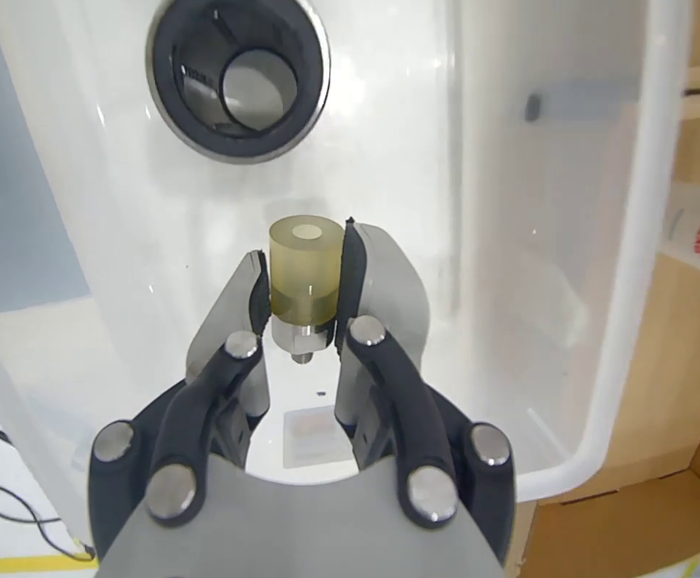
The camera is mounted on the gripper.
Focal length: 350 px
Hey, which is nearer the camera, the black inner sleeve near (238, 67) or the metal stud near (305, 280)? Return JSON.
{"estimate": "metal stud"}

farther from camera: point (129, 360) than point (637, 246)? Return JSON.
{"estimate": true}

Would you say point (313, 114) sits under 3 inches away from the camera? Return JSON.
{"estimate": false}

What's the straight distance from point (313, 114) over to the metal stud near (305, 280), in inches? Return JSON.
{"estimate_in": 2.0}

What depth does the camera see point (416, 261) at, in inches? Return JSON.
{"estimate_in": 7.8}

Depth to point (635, 113), please. Answer in inches. Return JSON.
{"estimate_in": 3.6}

Where along the depth axis is point (650, 369), counting from the camera, in inches? Return JSON.
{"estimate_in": 10.2}

Estimate how far from the lens point (657, 283) is. Answer in inches. Return JSON.
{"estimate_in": 8.9}

